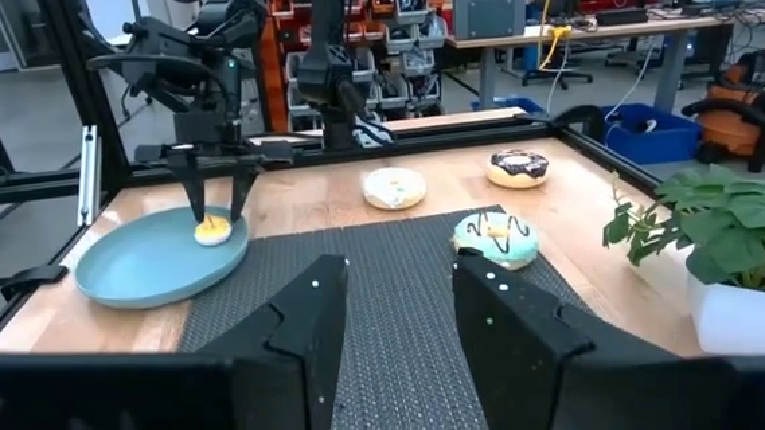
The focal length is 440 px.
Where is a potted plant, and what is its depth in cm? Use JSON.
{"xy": [723, 223], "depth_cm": 27.0}
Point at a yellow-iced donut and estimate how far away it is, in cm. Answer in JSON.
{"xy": [213, 233], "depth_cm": 50.0}
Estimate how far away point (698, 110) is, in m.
2.456
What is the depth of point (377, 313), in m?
0.389
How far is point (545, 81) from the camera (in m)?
3.870
